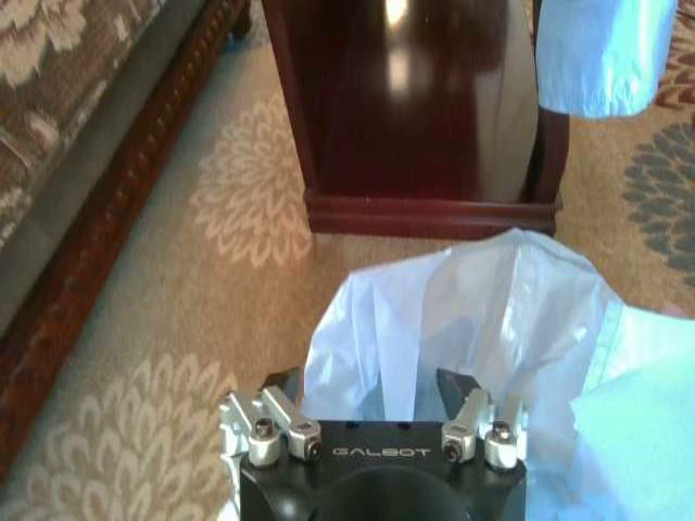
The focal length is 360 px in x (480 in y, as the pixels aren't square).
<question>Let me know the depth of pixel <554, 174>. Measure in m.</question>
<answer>0.561</answer>
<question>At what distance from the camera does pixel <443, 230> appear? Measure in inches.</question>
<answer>25.6</answer>
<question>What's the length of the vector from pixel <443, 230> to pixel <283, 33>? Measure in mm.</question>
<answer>365</answer>
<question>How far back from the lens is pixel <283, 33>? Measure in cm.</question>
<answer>48.4</answer>
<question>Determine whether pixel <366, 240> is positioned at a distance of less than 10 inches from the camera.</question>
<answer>no</answer>
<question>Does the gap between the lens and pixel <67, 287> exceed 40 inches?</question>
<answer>no</answer>
